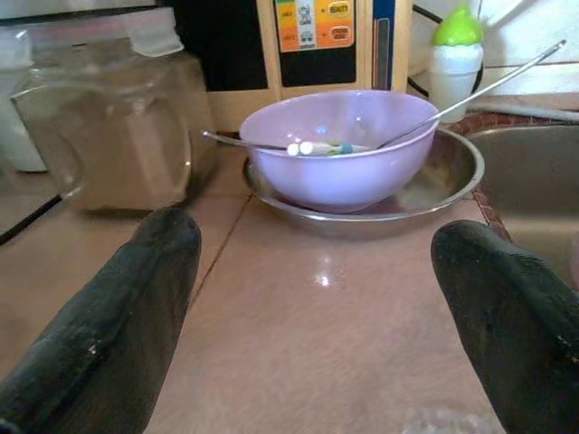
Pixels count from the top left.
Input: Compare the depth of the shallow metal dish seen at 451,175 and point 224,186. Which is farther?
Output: point 224,186
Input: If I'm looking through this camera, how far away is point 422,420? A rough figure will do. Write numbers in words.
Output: fifteen centimetres
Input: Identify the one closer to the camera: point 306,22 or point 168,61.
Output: point 168,61
